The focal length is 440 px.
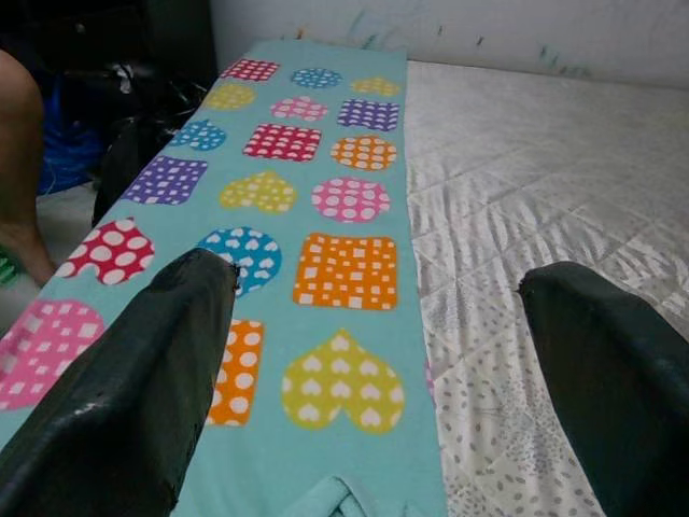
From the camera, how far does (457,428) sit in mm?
445

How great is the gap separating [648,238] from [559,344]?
76.1 centimetres

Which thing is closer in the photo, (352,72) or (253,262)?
(253,262)

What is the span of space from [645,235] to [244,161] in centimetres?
68.5

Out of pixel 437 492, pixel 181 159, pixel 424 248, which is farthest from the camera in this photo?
pixel 181 159

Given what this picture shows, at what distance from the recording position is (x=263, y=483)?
387 mm

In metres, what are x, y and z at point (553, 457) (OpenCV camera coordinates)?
(0.203, 0.197, 0.429)

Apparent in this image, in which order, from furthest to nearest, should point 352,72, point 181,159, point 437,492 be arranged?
point 352,72 → point 181,159 → point 437,492

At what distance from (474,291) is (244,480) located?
0.364 meters

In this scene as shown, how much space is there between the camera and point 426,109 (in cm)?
101.2

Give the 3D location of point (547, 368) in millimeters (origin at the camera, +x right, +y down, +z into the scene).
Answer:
(43, 24, 94)

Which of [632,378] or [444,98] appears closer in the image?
[632,378]

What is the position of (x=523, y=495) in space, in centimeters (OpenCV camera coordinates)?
(16.3, 22.0, 40.1)

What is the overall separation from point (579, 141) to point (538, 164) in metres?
0.168

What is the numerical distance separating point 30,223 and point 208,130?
0.491 m

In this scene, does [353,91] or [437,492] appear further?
[353,91]

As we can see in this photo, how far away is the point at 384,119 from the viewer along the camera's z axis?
37.42 inches

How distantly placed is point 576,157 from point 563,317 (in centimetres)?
93.7

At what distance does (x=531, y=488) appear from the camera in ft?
1.333

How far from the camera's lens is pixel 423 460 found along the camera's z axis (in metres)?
0.415

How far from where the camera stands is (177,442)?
71mm

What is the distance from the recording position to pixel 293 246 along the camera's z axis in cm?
62.9

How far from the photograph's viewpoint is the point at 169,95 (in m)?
1.008
